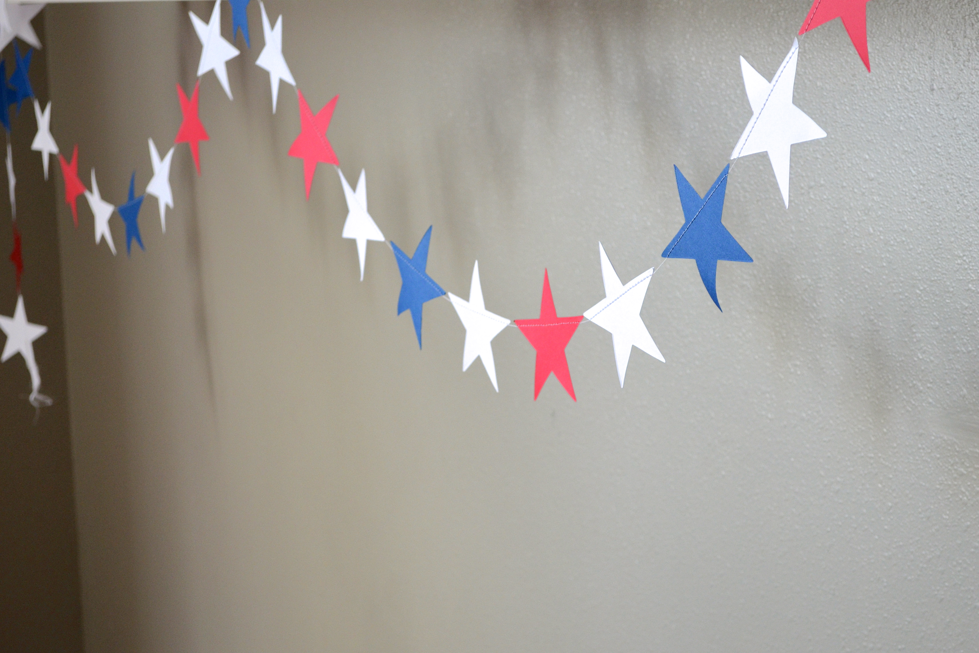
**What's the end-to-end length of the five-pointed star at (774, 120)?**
77 mm

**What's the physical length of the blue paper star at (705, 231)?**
69 mm

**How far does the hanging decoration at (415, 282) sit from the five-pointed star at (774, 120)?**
246 mm

